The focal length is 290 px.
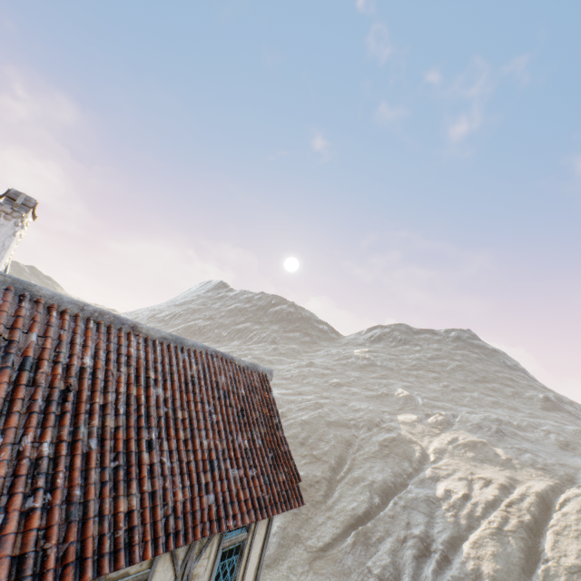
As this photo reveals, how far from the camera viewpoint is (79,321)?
5145 mm

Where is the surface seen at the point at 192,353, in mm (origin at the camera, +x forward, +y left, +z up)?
(7293, 2473, -1584)

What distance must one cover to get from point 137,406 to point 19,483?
192 centimetres

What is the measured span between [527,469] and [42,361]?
160ft

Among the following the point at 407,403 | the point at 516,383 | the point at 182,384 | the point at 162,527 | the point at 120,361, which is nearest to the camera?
the point at 162,527

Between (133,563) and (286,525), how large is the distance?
26.1 meters

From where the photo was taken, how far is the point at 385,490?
95.5 ft

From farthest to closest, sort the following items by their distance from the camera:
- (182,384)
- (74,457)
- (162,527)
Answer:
(182,384) > (162,527) > (74,457)

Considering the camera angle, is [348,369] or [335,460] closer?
[335,460]

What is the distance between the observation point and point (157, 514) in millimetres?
4352

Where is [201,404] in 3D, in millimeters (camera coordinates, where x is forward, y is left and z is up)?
(6570, 2002, -2577)

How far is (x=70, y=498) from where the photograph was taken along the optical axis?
11.9 feet

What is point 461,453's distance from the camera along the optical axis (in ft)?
123

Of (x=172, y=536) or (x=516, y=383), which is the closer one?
(x=172, y=536)

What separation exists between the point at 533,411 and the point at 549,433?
53.9 ft

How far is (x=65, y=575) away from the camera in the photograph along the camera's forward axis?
10.4 ft

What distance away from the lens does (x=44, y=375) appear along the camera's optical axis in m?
4.20

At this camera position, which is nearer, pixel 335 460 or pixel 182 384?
pixel 182 384

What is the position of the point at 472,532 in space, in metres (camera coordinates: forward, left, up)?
(24.42, -15.30, -20.34)

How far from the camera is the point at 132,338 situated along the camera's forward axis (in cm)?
598

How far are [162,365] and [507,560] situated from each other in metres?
30.6

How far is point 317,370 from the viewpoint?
68.6 meters

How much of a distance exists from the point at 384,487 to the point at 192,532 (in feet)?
103
